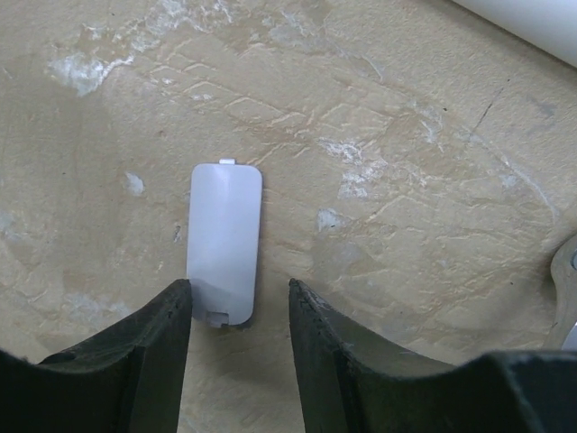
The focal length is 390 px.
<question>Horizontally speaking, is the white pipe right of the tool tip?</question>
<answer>yes</answer>
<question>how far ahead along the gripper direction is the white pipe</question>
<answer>The fingertips would draw level with the white pipe after a forward move of 4.0 cm.</answer>
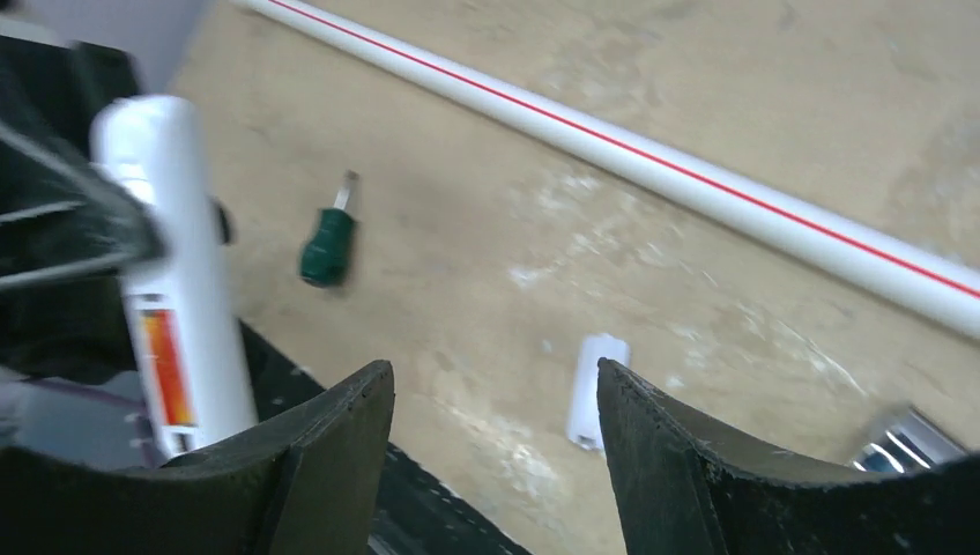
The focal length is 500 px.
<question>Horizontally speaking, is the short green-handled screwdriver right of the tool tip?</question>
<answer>no</answer>
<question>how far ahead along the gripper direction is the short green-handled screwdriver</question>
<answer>The fingertips would draw level with the short green-handled screwdriver after a forward move of 18.5 cm.</answer>
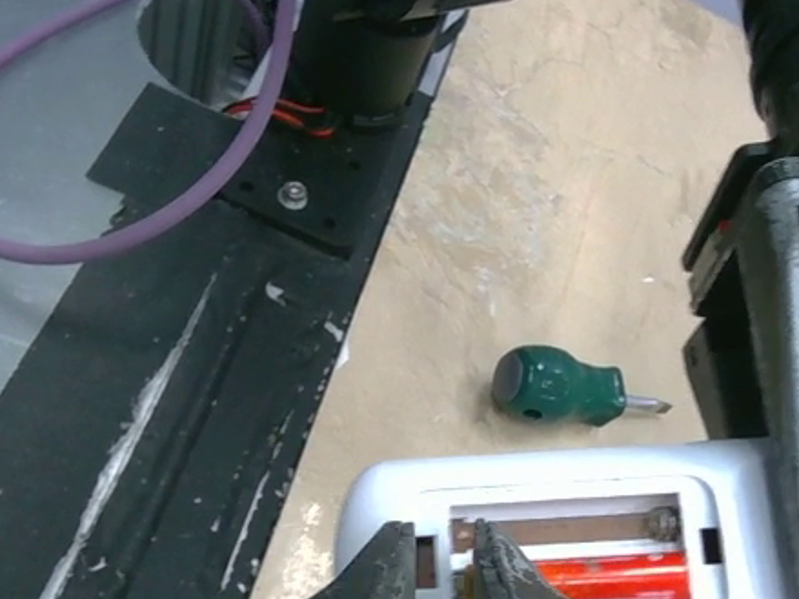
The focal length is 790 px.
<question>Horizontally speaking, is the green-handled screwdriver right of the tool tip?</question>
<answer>yes</answer>
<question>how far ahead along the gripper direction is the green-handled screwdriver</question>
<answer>The fingertips would draw level with the green-handled screwdriver after a forward move of 15.3 cm.</answer>
